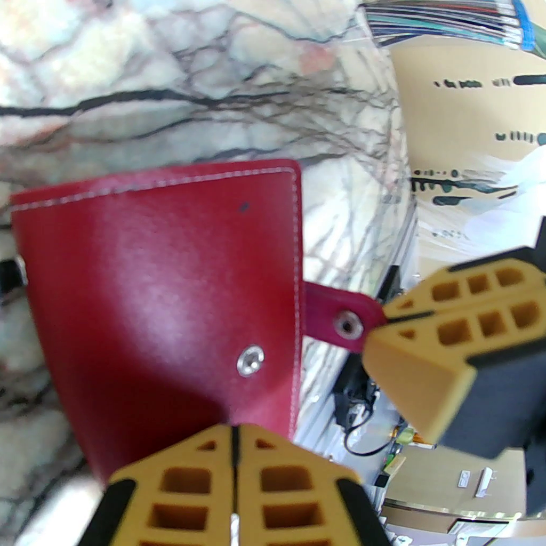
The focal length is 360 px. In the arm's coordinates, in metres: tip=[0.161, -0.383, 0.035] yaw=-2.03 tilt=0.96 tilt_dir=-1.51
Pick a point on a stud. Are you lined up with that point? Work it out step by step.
Stud: pixel (249, 361)
Going straight down, the gripper lands at: (150, 399)
Gap right in the picture ≈ 0.007 m
Gap up in the picture ≈ 0.019 m
Picture right, in the arm's axes = (cos(yaw), sin(yaw)) = (cos(-2.03), sin(-2.03)) = (-0.443, -0.896)
Picture up, in the arm's axes = (-sin(yaw), cos(yaw)) = (0.896, -0.443)
Move = gap right × picture right + gap up × picture up = 0.007 × (-0.443, -0.896) + 0.019 × (0.896, -0.443) = (0.014, -0.015) m
Target = tip + move = (0.161, -0.383) + (0.014, -0.015) = (0.175, -0.398) m
Distance to move = √(0.014² + (-0.015)²) = 0.021 m
Lined up (within 0.02 m)? 0.021 ≥ 0.02, so no
